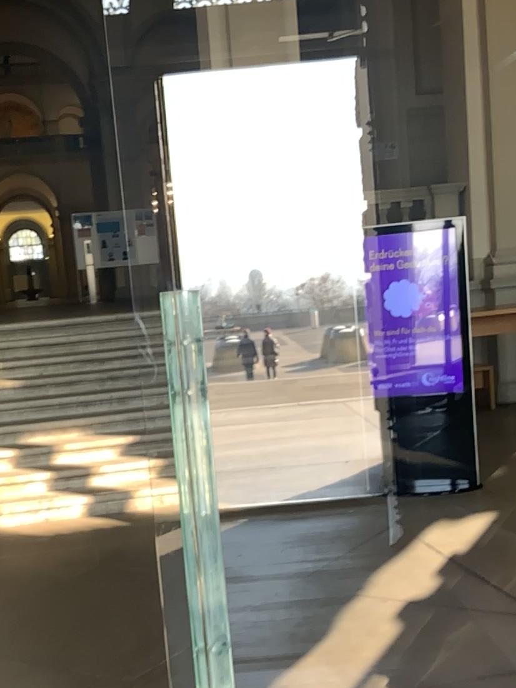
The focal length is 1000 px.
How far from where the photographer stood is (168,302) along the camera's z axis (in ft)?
7.98

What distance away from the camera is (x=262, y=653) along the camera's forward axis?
4.07 meters

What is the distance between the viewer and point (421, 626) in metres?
4.21

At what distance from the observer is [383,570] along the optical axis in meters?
4.94

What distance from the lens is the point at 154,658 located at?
13.4ft
